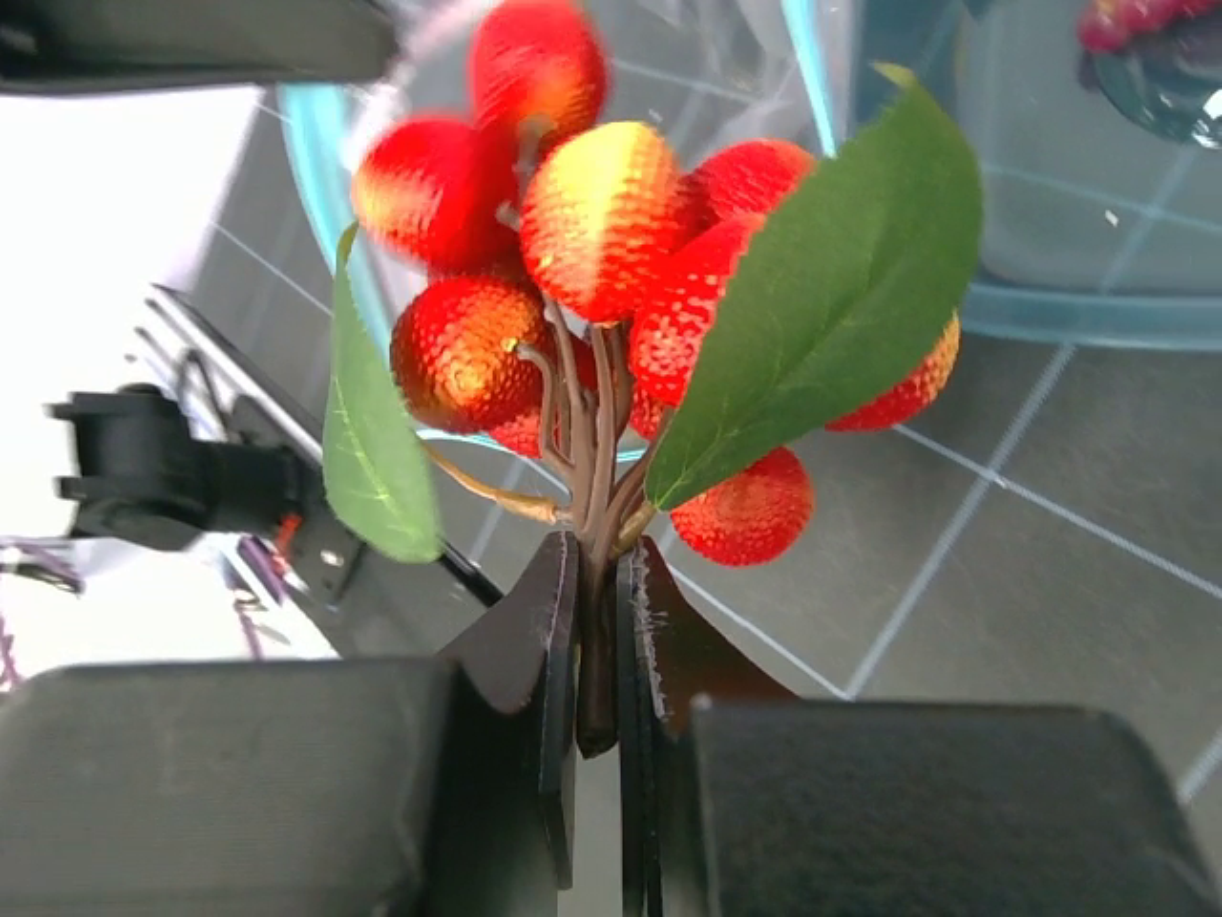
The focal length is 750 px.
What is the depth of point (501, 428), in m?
0.162
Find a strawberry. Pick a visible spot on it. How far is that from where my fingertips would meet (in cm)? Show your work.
Where the fingertips would meet: pixel (599, 548), depth ≈ 14.9 cm
Strawberry: pixel (430, 186), depth ≈ 15.9 cm
Ahead = object depth − fingertip depth = 15.9 − 14.9 = 1.0 cm
Right of the fingertips ≈ -3.6 cm
Down from the fingertips ≈ -7.6 cm
Straight-line distance = √(ahead² + right² + down²) = √(1.0² + (-3.6)² + (-7.6)²) = 8.5 cm
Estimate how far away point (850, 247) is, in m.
0.113
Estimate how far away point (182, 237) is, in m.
0.691
